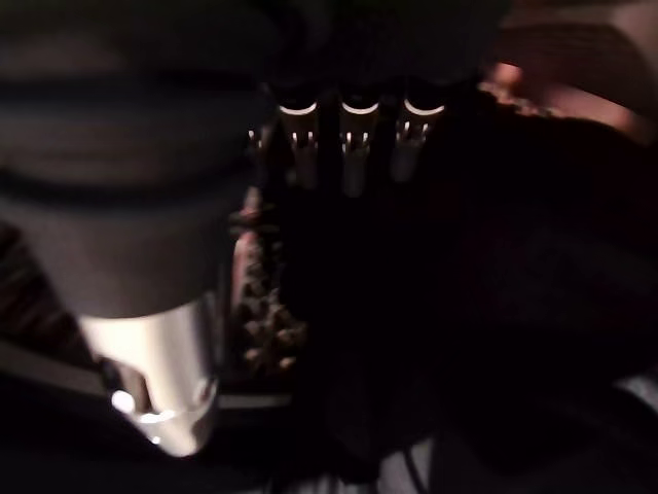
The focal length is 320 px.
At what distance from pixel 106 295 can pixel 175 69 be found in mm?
42

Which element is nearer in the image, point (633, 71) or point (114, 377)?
point (114, 377)

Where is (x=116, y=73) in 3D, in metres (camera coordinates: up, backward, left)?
(0.023, -0.040, 0.024)

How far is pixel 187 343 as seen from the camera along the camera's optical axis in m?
0.075

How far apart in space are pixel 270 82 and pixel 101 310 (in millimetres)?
59

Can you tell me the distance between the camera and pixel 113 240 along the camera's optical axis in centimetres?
5.3

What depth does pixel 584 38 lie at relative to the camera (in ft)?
0.403

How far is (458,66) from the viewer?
0.226ft

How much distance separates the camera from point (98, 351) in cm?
7.3

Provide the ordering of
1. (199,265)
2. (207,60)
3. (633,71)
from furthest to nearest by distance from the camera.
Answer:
(633,71) → (199,265) → (207,60)

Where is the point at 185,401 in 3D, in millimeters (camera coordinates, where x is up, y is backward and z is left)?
(-36, -84, 33)

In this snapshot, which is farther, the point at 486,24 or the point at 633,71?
the point at 633,71

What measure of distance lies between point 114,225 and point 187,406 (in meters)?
0.055

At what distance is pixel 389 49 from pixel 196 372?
0.084 meters

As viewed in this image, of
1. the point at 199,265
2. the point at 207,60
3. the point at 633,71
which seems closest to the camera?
the point at 207,60

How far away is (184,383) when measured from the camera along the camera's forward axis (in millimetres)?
81

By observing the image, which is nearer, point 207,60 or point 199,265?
point 207,60

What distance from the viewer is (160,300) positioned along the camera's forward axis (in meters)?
0.065

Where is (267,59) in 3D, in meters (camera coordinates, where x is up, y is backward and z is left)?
(0.032, -0.052, 0.007)

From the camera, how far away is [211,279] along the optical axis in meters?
0.072

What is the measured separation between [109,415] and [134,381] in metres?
0.093

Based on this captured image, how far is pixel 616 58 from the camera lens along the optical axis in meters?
0.124
